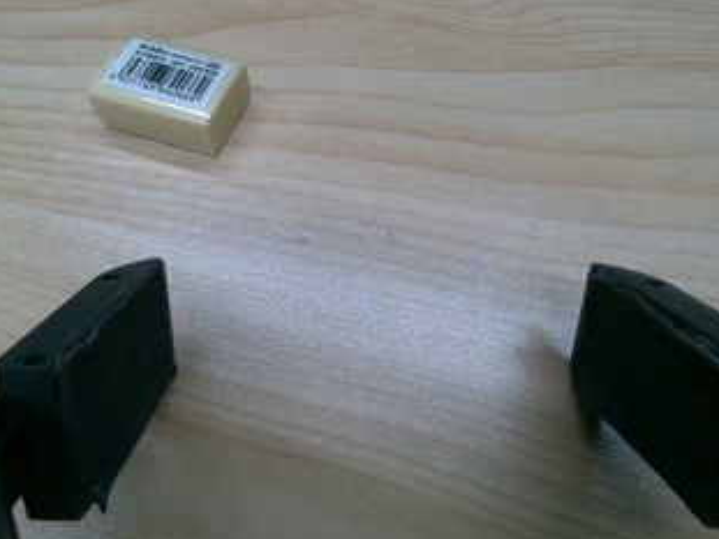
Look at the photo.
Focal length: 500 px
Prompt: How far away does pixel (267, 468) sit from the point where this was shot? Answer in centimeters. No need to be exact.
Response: 9 centimeters.

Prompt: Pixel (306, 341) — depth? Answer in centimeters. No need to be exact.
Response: 10 centimeters.

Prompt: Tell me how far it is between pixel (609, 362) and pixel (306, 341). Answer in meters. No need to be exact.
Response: 0.05 meters.

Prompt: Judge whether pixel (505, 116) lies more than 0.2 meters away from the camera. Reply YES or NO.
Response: NO.

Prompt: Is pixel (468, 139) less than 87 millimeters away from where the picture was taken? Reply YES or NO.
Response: NO.

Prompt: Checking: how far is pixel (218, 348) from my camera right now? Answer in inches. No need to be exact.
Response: 4 inches.

